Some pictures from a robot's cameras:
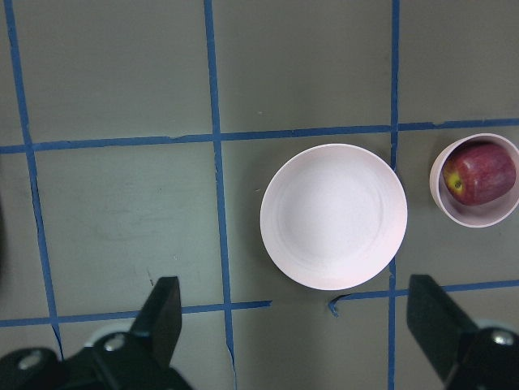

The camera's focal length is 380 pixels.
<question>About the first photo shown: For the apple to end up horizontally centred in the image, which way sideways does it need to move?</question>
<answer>Left</answer>
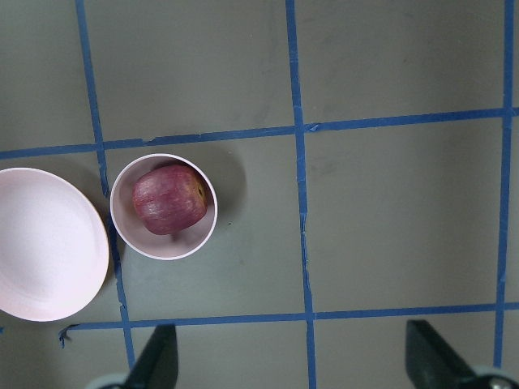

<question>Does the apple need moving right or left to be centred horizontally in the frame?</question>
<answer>Right</answer>
